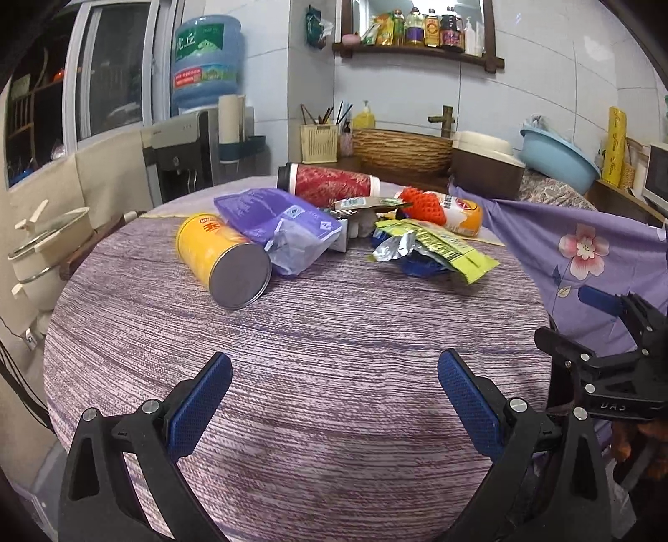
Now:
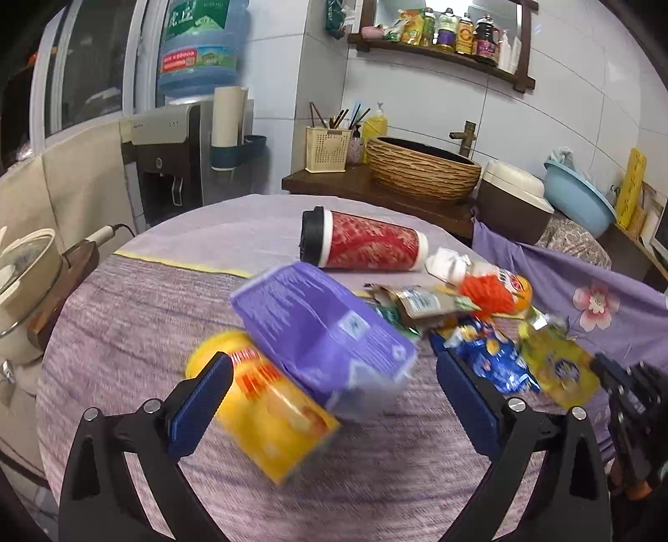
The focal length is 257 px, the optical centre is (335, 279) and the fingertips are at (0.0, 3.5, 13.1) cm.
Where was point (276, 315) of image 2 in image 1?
[242, 208]
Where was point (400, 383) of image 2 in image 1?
[324, 242]
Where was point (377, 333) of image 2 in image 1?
[310, 215]
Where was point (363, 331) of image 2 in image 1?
[299, 214]
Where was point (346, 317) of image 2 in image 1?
[290, 208]
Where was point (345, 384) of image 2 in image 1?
[275, 233]
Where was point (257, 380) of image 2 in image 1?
[216, 225]
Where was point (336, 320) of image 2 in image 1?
[282, 211]
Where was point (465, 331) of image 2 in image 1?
[396, 229]
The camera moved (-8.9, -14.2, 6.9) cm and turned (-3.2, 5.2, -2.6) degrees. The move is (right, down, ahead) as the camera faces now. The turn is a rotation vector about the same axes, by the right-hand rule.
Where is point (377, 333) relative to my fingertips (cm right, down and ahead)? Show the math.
Match in image 1: (310, 215)
Lens distortion: small
With the camera's turn undone = (310, 215) rotated by (3.2, -5.2, 2.6) degrees = (289, 197)
Shift in y = 197 - 333 = -136 px
Pixels from centre = 197 - 279 = -82 px
Depth = (focal length * move down - pixels from centre * move ahead) / shift = (257 * (-14.2) - (-82) * 6.9) / (-136) = (-3649.4 - (-565.8)) / (-136) = -3083.6 / (-136) = 22.7 cm
Right of the camera ~ 3.8 cm
Down from the camera ~ 4.9 cm
Offset = (right, down, depth) - fingertips = (3.8, 4.9, 22.7) - (0.0, 3.5, 13.1) = (3.8, 1.4, 9.6) cm
Between the fingers? no
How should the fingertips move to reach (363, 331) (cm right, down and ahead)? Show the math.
Match in image 1: (299, 214)
Lens distortion: small
With the camera's turn undone = (299, 214) rotated by (3.2, -5.2, 2.6) degrees = (277, 195)
Shift in y = 195 - 331 = -136 px
Pixels from centre = 195 - 279 = -84 px
Depth = (focal length * move down - pixels from centre * move ahead) / shift = (257 * (-14.2) - (-84) * 6.9) / (-136) = (-3649.4 - (-579.6)) / (-136) = -3069.8 / (-136) = 22.6 cm
Right of the camera = (x - centre x) * depth / focal length = (363 - 335) * 22.6 / 257 = 2.5 cm
Down from the camera = (y - centre y) * depth / focal length = (331 - 279) * 22.6 / 257 = 4.6 cm
Offset = (right, down, depth) - fingertips = (2.5, 4.6, 22.6) - (0.0, 3.5, 13.1) = (2.5, 1.1, 9.5) cm
Between the fingers? no
